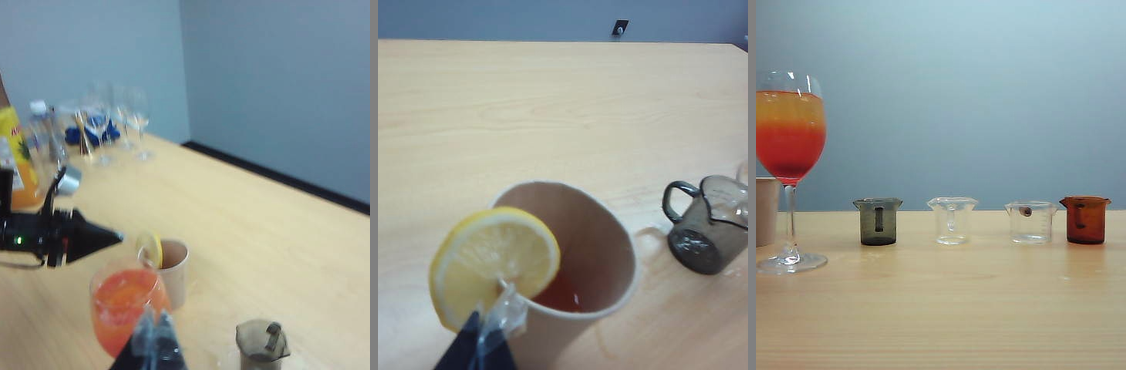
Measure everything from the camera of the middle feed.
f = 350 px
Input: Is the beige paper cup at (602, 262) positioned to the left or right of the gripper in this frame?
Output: right
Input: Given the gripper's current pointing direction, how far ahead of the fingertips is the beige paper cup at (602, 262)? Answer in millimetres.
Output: 74 millimetres
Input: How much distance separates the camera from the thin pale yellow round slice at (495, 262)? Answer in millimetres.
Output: 137 millimetres
